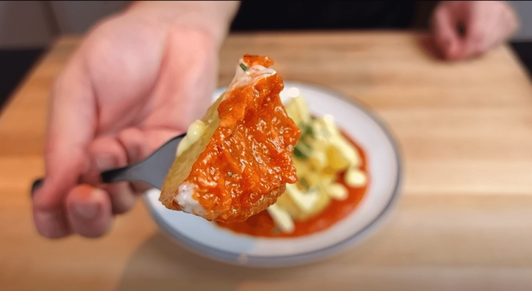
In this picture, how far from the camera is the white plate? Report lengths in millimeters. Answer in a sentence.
That's 503 mm.
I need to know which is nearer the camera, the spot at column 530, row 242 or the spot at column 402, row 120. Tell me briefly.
the spot at column 530, row 242
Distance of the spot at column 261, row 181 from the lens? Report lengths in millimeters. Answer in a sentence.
Its depth is about 353 mm.
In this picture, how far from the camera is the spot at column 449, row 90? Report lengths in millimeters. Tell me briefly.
About 705 mm.
